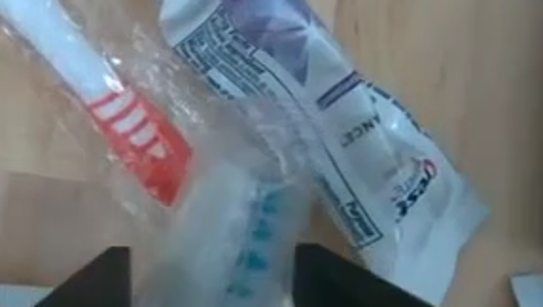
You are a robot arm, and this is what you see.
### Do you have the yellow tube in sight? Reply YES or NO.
NO

### Depth of the point at (519, 38) from the viewer?
15.3 cm

### Locate the wrapped toothbrush and estimate the distance from the camera (centimeters). Not visible? Then just say "NOT_FOUND".
(205, 271), 12.2 cm

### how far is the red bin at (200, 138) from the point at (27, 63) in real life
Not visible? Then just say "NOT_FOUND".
NOT_FOUND

### What depth does the camera see the white tube at (299, 91) at? Not visible? Then just say "NOT_FOUND".
12.5 cm

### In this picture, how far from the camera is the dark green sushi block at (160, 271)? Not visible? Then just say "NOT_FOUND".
NOT_FOUND

### Camera-to-point at (171, 54) range?
13.8 cm

